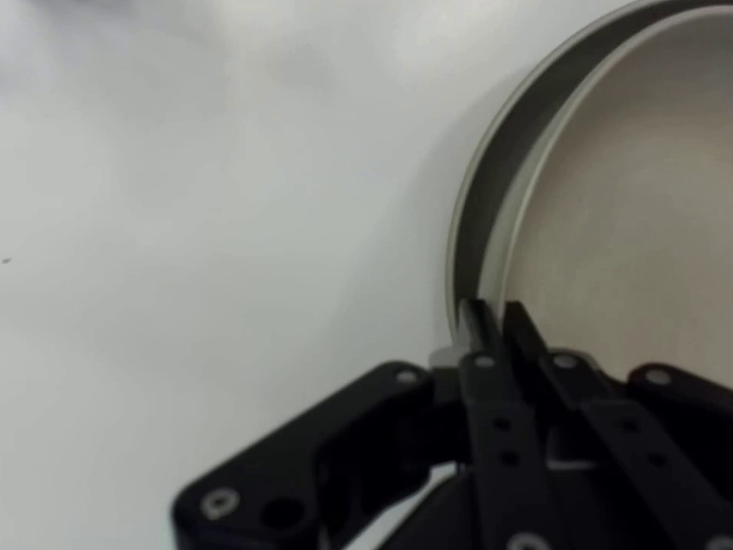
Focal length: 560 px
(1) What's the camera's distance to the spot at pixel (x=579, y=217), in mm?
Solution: 216
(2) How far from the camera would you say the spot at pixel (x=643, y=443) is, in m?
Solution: 0.09
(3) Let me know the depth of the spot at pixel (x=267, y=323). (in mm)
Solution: 255
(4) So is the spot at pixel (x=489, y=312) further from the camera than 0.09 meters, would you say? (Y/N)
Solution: Y
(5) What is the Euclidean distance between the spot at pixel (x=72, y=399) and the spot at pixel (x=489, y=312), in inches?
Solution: 8
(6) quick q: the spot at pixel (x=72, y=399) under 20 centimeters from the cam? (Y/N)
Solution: N
